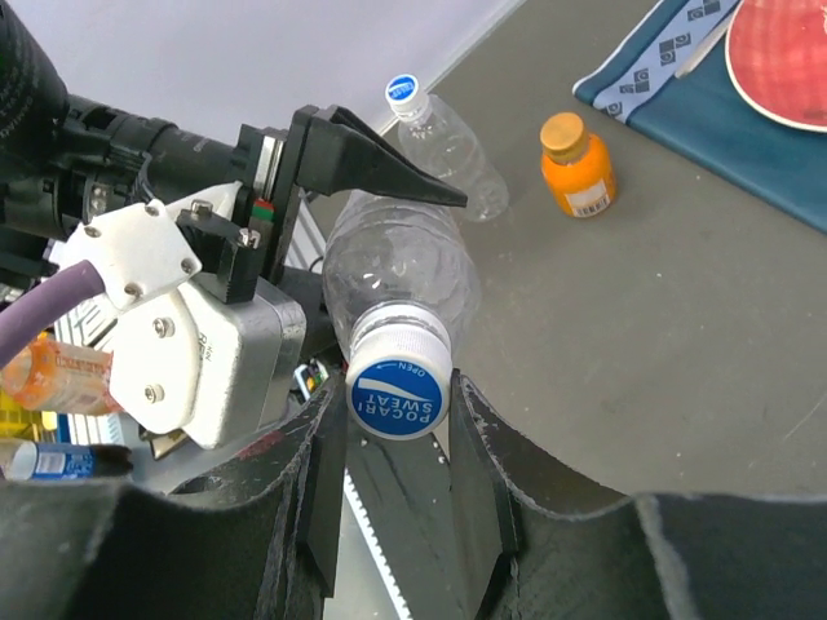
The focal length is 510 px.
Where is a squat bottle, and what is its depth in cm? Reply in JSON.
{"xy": [578, 169], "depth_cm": 47.2}
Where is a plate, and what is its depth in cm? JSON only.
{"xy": [790, 60], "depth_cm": 47.2}
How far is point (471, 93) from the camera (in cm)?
66.4
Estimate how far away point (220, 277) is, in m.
0.118
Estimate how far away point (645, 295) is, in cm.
49.3
